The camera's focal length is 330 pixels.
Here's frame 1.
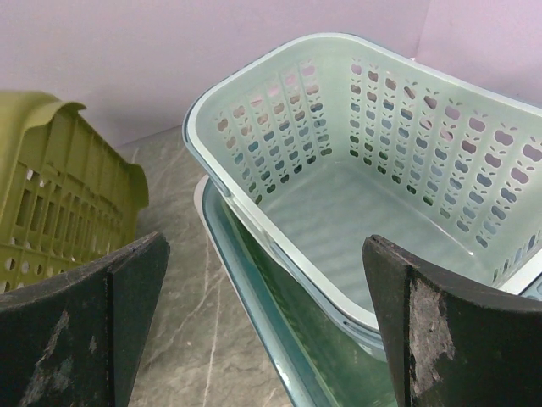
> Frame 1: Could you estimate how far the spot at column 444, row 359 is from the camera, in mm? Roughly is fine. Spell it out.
eighty-two millimetres
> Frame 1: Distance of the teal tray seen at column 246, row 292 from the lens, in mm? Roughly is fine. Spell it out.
two hundred ninety millimetres
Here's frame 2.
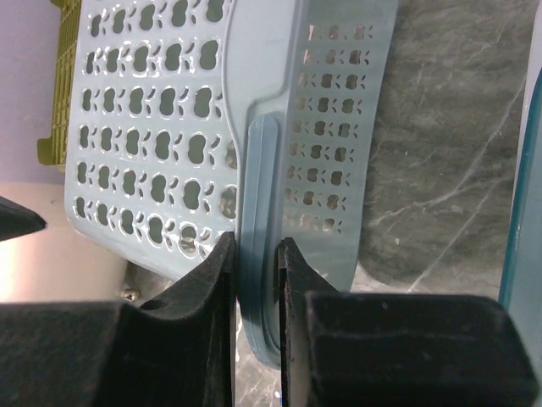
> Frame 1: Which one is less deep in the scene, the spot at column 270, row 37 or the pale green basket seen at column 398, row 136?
the pale green basket seen at column 398, row 136
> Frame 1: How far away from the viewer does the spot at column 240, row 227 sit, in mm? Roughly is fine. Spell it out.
three hundred fifty-seven millimetres
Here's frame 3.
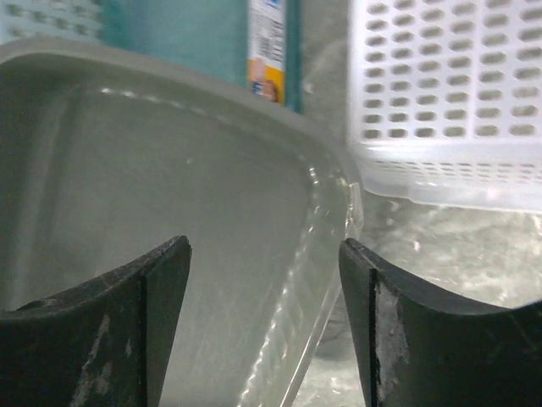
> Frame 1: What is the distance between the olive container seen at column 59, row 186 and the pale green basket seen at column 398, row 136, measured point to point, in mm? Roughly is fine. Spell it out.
three hundred fifty-one millimetres
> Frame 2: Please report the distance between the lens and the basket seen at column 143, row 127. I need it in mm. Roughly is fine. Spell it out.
one hundred seventy-six millimetres
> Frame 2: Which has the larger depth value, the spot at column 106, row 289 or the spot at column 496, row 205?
the spot at column 106, row 289
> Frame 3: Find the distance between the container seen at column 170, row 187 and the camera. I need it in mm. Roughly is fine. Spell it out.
two hundred sixty-four millimetres
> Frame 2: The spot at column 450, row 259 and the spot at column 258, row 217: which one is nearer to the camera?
the spot at column 258, row 217
